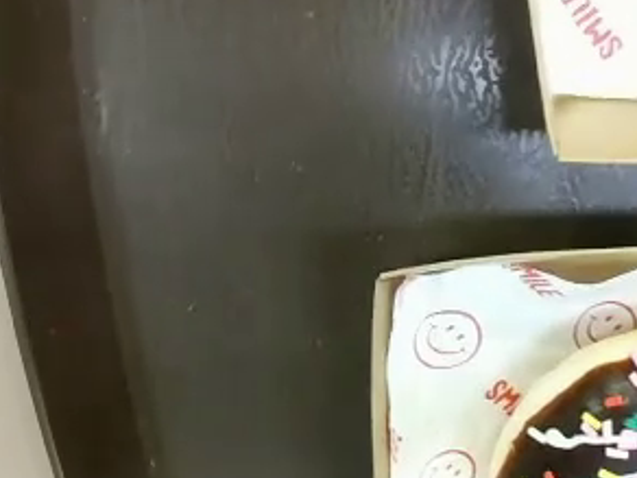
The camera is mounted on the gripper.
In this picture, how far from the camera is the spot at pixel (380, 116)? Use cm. Roughly 20.4 cm.
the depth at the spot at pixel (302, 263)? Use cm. Roughly 21.6 cm.
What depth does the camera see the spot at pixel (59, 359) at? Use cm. Roughly 21.3 cm.
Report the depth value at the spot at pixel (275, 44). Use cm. Roughly 20.2 cm.
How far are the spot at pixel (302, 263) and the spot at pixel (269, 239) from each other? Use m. Roughly 0.011 m.
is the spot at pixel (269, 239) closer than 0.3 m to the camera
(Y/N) Y.
